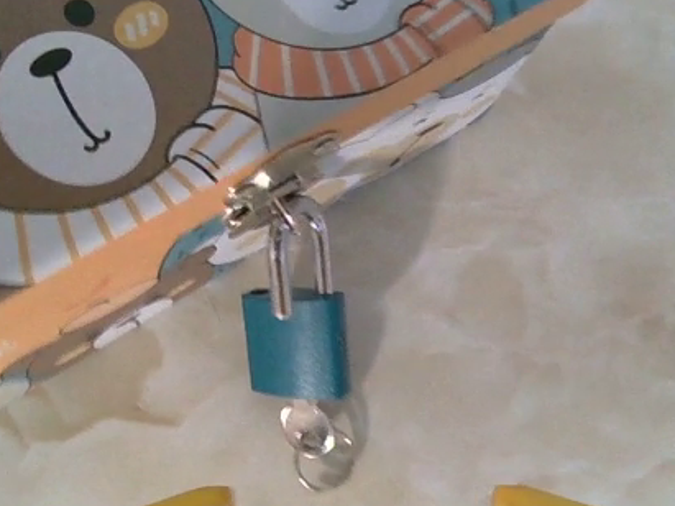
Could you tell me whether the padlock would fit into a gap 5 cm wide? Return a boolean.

True

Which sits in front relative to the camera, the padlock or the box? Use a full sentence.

Of the padlock and the box, nearest the camera position is the box.

